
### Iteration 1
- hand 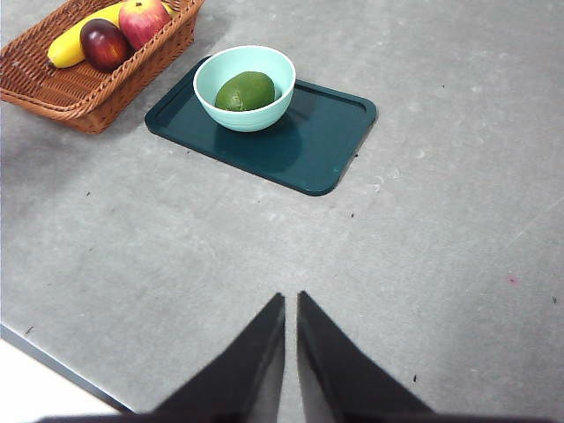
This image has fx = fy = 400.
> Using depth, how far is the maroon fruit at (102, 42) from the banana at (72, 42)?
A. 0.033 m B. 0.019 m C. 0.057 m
C

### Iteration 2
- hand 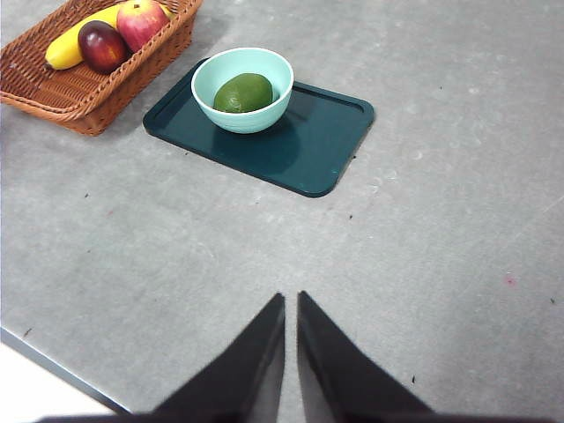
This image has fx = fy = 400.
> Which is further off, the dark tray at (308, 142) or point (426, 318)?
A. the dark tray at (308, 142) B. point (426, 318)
A
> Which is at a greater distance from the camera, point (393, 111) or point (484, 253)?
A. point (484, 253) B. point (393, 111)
B
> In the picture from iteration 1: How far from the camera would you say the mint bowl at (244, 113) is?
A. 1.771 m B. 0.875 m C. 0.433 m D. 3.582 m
C
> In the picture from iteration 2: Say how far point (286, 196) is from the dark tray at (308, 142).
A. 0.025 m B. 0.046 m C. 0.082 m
C
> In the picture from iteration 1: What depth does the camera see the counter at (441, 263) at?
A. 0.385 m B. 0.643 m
A
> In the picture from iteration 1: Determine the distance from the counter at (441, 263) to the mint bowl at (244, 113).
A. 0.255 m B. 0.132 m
A
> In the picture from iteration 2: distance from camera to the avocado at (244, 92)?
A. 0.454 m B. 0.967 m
A
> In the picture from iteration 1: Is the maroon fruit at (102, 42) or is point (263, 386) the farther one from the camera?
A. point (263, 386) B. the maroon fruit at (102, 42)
B
